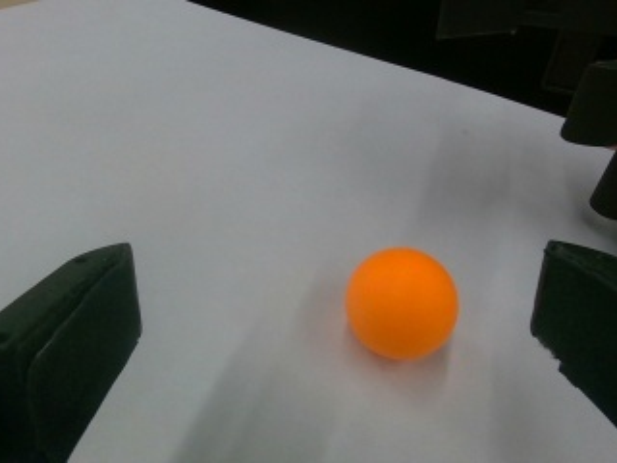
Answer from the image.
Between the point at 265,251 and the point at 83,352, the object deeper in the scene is the point at 265,251.
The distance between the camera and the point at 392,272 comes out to 14.4 cm.
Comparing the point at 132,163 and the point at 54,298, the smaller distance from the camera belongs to the point at 54,298.
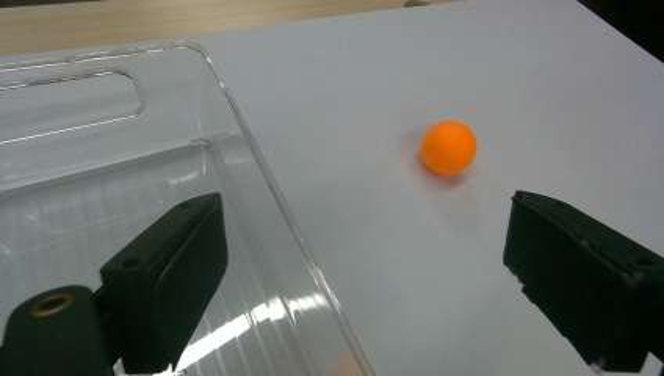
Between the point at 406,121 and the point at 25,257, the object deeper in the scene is the point at 406,121.
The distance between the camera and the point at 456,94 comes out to 32.3 cm.
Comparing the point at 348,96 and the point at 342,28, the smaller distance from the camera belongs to the point at 348,96.
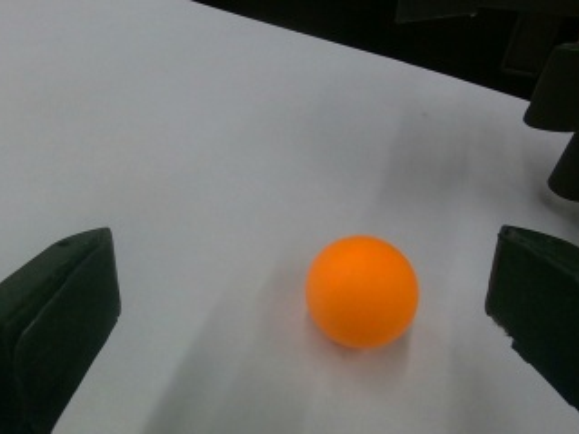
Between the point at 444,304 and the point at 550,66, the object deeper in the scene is the point at 444,304.
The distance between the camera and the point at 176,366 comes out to 13.5 cm.
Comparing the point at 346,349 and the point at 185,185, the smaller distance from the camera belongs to the point at 346,349.
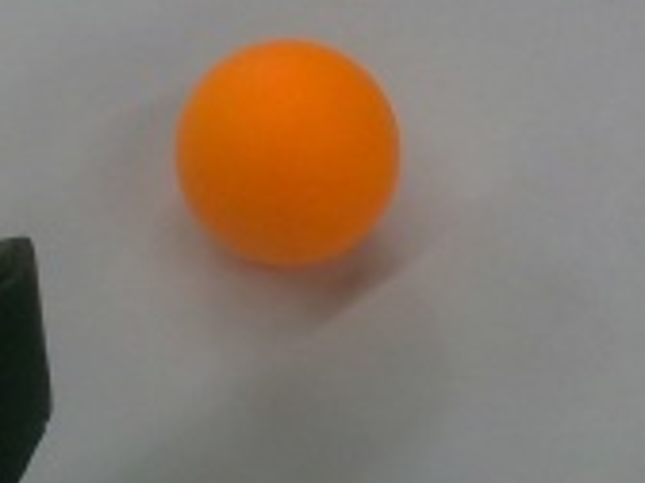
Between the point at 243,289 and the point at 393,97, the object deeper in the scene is the point at 393,97.
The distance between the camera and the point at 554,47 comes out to 20.2 cm.
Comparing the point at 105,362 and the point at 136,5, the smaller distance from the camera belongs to the point at 105,362.
